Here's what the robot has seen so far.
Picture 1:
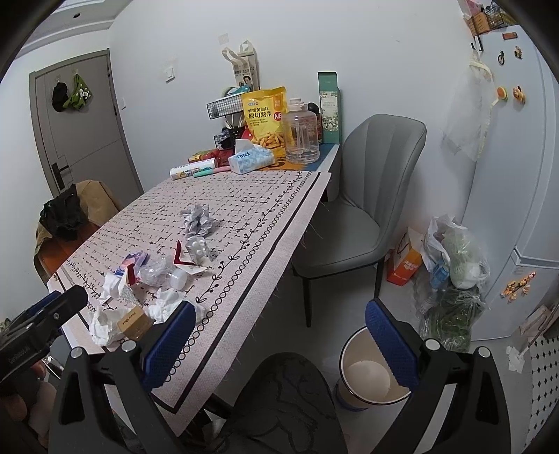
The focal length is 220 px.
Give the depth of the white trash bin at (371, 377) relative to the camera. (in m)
0.579
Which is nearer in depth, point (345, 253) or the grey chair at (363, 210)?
point (345, 253)
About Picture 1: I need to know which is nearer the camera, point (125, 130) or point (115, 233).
point (115, 233)
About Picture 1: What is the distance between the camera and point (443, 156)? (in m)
0.776
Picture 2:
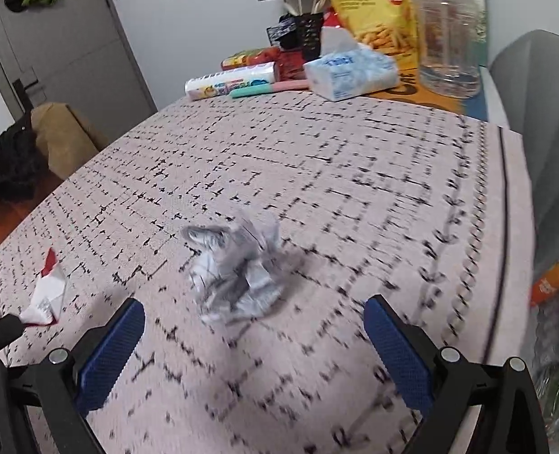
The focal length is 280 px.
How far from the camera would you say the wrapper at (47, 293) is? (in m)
0.149
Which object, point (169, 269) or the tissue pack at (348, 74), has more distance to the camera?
tissue pack at (348, 74)
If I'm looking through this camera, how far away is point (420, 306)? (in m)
0.158
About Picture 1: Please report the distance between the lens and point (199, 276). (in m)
0.329
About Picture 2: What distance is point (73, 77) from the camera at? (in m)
1.146
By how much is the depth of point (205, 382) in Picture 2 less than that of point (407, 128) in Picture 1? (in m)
0.447
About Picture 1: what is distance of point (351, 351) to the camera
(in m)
0.547
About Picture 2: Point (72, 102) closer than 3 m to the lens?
Yes.
